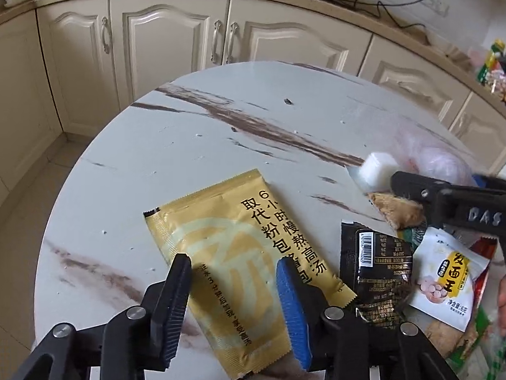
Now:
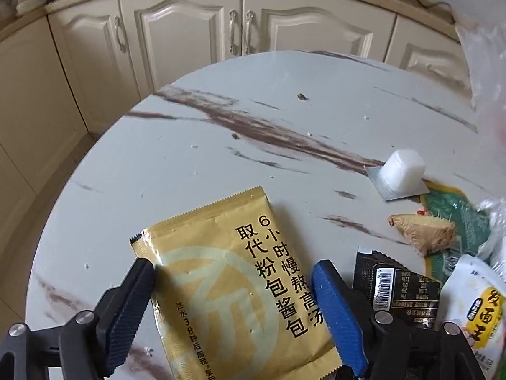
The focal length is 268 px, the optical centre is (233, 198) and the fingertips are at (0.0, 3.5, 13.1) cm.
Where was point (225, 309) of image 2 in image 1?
[242, 266]
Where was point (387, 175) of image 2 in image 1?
[366, 173]
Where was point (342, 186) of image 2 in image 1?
[325, 174]
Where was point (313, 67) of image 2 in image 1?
[297, 77]
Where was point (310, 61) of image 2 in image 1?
[294, 72]
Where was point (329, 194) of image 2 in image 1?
[314, 179]
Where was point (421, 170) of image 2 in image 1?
[394, 169]
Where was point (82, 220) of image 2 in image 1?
[97, 193]
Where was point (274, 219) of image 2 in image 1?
[272, 193]
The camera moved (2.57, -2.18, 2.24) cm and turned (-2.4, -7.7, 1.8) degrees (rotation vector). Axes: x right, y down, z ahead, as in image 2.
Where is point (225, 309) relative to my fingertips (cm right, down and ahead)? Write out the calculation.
Same point in image 1: (242, 266)
Lens distortion: small
Without the rotation = (242, 266) rotated by (2.4, 7.7, -1.8) degrees = (280, 254)
Disparity in x = 280 − 225 = 55 px
Pixels from centre = 280 − 233 = 47 px
Depth = (focal length × move right − pixels from centre × move ahead) / disparity = (268 × 2.57 − 47 × 2.24) / 55 = (688.76 − 105.28) / 55 = 583.48 / 55 = 10.6 cm
Right of the camera ≈ -0.3 cm
Down from the camera ≈ 4.6 cm
Offset = (right, down, depth) − fingertips = (-0.3, 4.6, 10.6) − (0.0, 3.5, 13.1) = (-0.3, 1.1, -2.5) cm
Is that point where the fingertips would close? maybe
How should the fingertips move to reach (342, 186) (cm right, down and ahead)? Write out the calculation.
Same point in image 1: (325, 174)
Lens distortion: small
Without the rotation = (325, 174) rotated by (2.4, 7.7, -1.8) degrees = (367, 157)
Disparity in y = 157 − 186 = -29 px
Pixels from centre = 157 − 198 = -41 px
Depth = (focal length × move down − pixels from centre × move ahead) / disparity = (268 × (-2.18) − (-41) × 2.24) / (-29) = (-584.24 − (-91.84)) / (-29) = -492.4 / (-29) = 17.0 cm
Right of the camera ≈ 7.4 cm
Down from the camera ≈ -0.8 cm
Offset = (right, down, depth) − fingertips = (7.4, -0.8, 17.0) − (0.0, 3.5, 13.1) = (7.4, -4.3, 3.9) cm
Is that point where the fingertips would close? no
